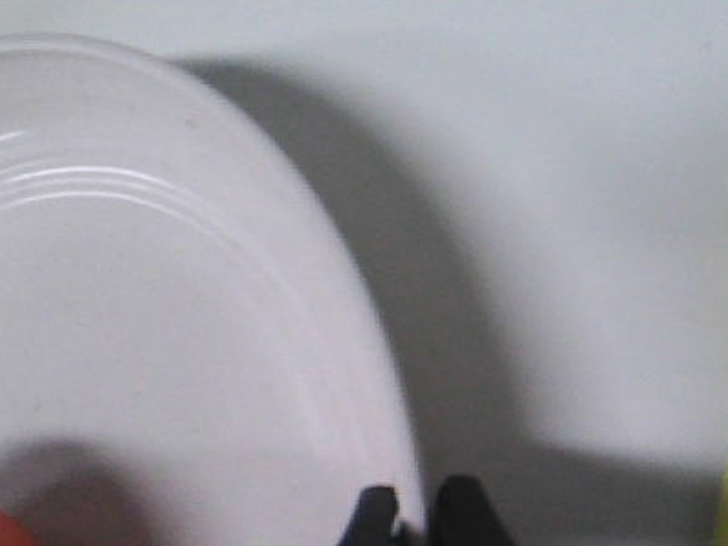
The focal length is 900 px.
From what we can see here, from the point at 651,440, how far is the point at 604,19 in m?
0.07

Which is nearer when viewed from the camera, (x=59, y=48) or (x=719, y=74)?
(x=719, y=74)

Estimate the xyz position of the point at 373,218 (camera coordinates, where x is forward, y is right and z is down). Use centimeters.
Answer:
(16.0, 0.2, -1.0)

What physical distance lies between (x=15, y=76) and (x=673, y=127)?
0.11m

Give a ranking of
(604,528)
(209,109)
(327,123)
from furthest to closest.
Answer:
(327,123) → (209,109) → (604,528)

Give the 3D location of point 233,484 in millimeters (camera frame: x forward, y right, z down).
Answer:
(142, -20, 33)

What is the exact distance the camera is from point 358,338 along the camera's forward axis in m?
0.13

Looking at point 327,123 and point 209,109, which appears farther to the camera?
point 327,123

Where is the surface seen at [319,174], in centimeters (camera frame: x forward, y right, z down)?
(16.9, -0.8, -1.8)

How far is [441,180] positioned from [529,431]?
47mm

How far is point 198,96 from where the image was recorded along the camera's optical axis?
14.9 centimetres

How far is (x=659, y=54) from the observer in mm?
144

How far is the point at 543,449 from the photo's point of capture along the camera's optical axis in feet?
0.43

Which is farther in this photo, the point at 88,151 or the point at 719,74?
the point at 88,151

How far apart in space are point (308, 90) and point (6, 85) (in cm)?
5.4

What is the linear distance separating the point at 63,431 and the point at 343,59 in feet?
0.28

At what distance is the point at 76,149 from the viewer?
170mm

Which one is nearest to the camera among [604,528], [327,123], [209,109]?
[604,528]

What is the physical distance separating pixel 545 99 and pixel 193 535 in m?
0.09

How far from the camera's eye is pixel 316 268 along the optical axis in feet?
0.46

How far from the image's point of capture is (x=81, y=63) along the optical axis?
15.9 cm

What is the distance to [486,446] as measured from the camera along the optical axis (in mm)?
137

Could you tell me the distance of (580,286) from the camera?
0.453 ft
